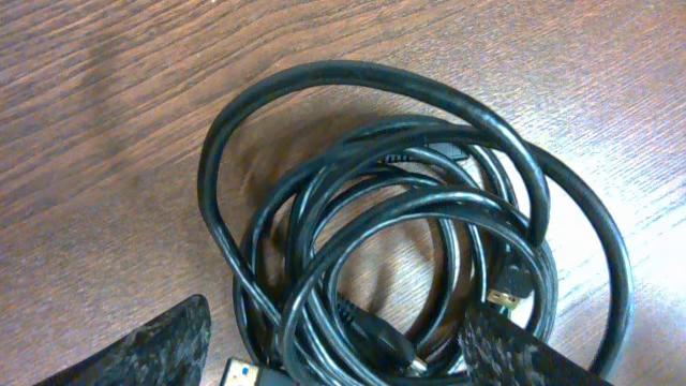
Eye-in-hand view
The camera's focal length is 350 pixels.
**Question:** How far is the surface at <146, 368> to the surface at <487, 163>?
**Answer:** Straight line: 144 mm.

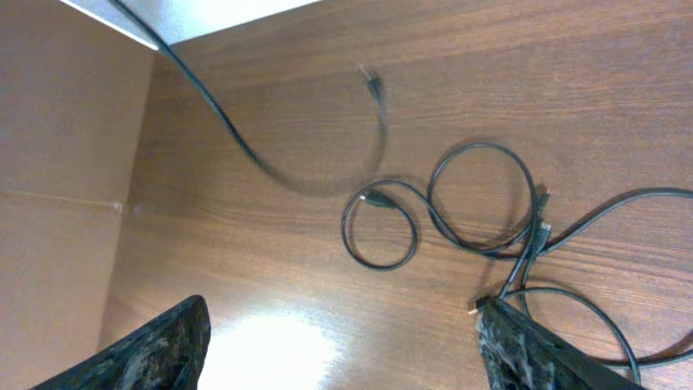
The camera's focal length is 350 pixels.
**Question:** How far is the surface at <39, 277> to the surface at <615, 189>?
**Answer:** Straight line: 1025 mm.

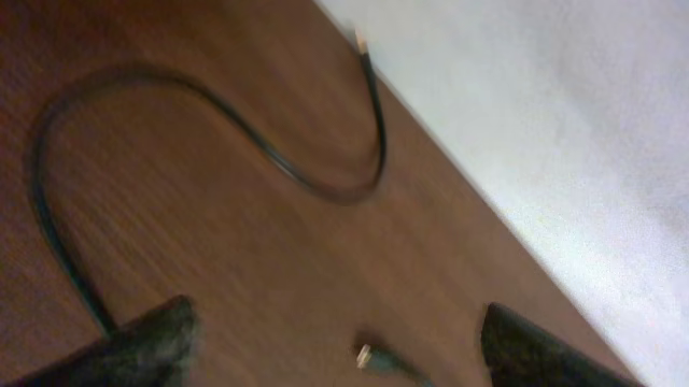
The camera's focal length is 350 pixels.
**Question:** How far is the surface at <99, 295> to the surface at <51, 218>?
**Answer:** Straight line: 50 mm.

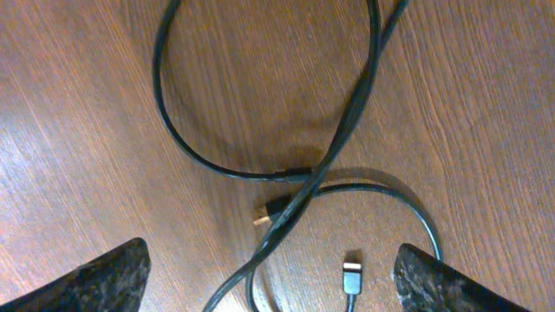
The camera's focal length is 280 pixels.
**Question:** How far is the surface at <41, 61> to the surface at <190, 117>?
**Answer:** Straight line: 119 mm.

